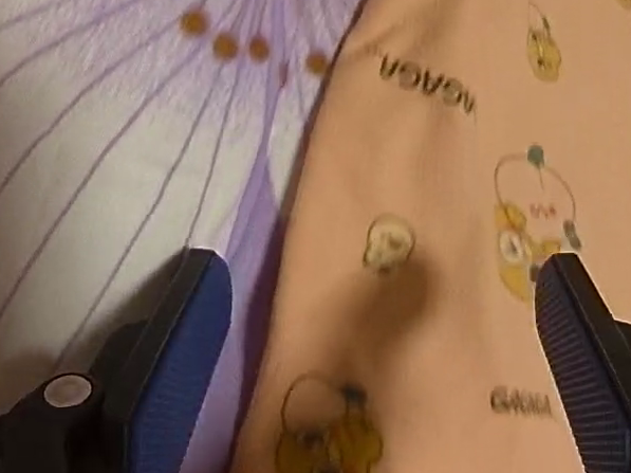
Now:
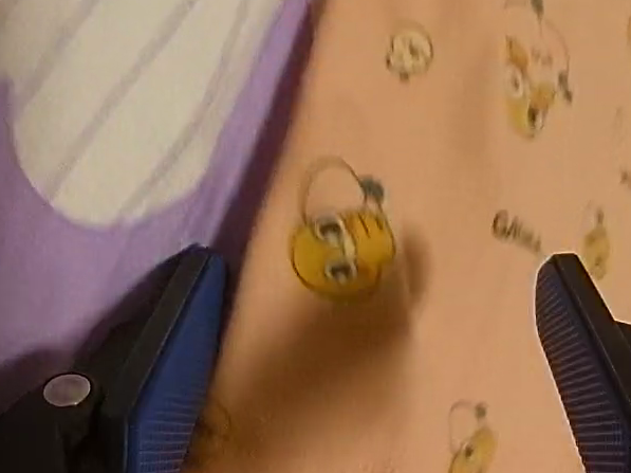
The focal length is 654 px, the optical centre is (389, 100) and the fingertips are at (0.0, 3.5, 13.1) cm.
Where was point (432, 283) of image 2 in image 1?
[428, 464]
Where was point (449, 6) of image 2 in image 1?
[430, 189]
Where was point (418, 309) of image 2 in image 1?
out of view
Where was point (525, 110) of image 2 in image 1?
[526, 272]
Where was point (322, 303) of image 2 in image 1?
out of view
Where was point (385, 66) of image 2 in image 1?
[362, 265]
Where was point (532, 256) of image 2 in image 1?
[539, 418]
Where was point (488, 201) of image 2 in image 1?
[485, 377]
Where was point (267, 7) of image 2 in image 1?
[228, 230]
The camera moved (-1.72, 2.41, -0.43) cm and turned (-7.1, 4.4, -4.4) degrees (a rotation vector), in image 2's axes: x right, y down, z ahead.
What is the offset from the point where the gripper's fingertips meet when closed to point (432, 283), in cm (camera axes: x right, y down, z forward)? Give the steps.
In image 1: (428, 464)
Lens distortion: too large to triangulate
Depth by eye ≈ 13.5 cm
Right of the camera = (x - centre x) * depth / focal length = (432 - 389) * 13.5 / 654 = 0.9 cm
Down from the camera = (y - centre y) * depth / focal length = (283 - 100) * 13.5 / 654 = 3.8 cm
From the fingertips = (right, down, depth) - fingertips = (0.9, 3.8, 13.5) - (0.0, 3.5, 13.1) = (0.9, 0.3, 0.4) cm
Is that point where the fingertips would close? yes
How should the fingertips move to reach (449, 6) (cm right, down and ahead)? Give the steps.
In image 1: (430, 189)
Lens distortion: small
Without the rotation = (430, 189) rotated by (7.1, -4.4, 4.4) degrees = (376, 108)
Shift in y = 108 - 6 = 102 px
Pixels from centre = 108 - 100 = 8 px
Depth = (focal length * move down - pixels from centre * move ahead) / shift = (654 * 2.41 - 8 * (-0.43)) / 102 = (1576.14 - (-3.44)) / 102 = 1579.58 / 102 = 15.5 cm
Right of the camera = (x - centre x) * depth / focal length = (449 - 389) * 15.5 / 654 = 1.4 cm
Down from the camera = (y - centre y) * depth / focal length = (6 - 100) * 15.5 / 654 = -2.2 cm
From the fingertips = (right, down, depth) - fingertips = (1.4, -2.2, 15.5) - (0.0, 3.5, 13.1) = (1.4, -5.7, 2.4) cm
Is that point where the fingertips would close? no
